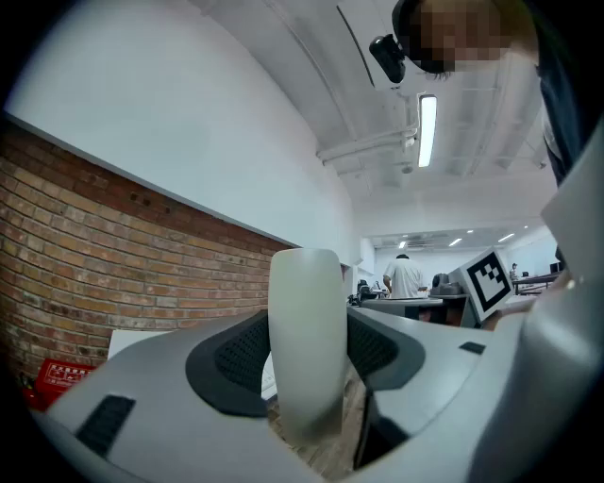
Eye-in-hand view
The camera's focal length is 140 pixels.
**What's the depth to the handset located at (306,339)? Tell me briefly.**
Maybe 0.07 metres.

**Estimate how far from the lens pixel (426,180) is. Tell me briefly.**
Roughly 2.38 metres from the viewpoint.

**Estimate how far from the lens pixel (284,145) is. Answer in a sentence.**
I'd say 1.21 metres.

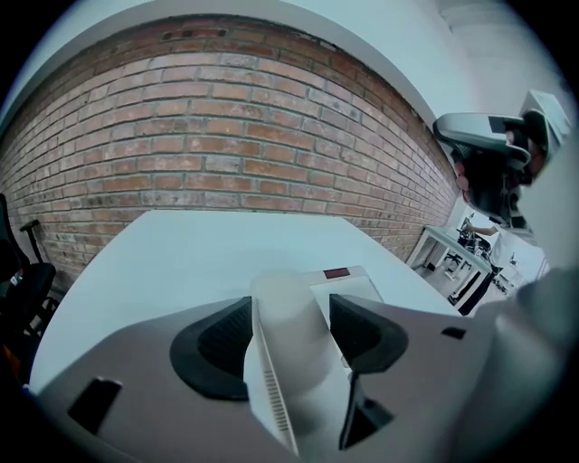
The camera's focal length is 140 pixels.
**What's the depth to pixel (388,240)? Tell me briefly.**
Maybe 0.90 metres.

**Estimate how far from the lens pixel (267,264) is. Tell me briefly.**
Roughly 0.28 metres from the viewpoint.

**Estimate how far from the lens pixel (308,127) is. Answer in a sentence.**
I'd say 0.40 metres.

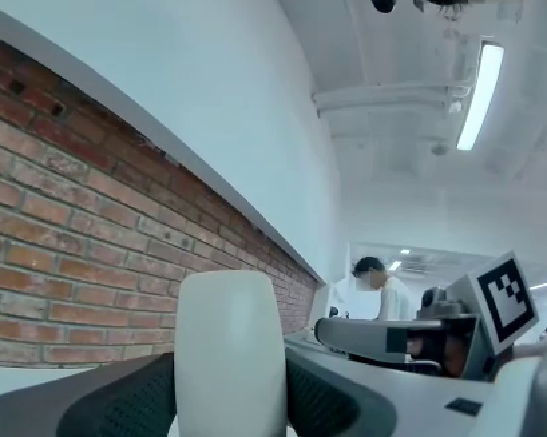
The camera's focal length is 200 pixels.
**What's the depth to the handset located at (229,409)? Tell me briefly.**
Maybe 0.06 metres.

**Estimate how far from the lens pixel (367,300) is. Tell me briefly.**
Roughly 6.13 metres from the viewpoint.

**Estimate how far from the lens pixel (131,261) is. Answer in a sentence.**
I'd say 0.47 metres.

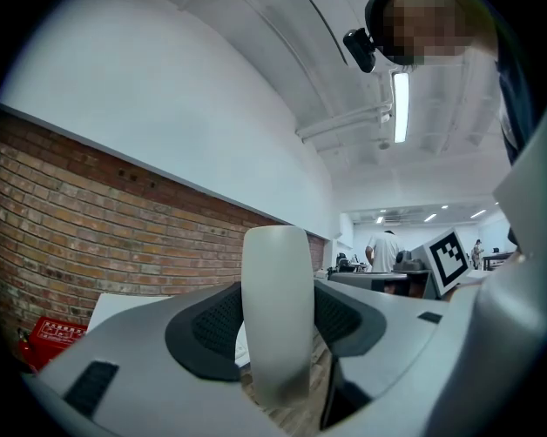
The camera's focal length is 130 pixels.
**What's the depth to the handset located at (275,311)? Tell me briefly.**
Maybe 0.07 metres.

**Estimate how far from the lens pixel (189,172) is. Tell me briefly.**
Roughly 0.63 metres from the viewpoint.

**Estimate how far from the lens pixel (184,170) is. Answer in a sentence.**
I'd say 0.61 metres.

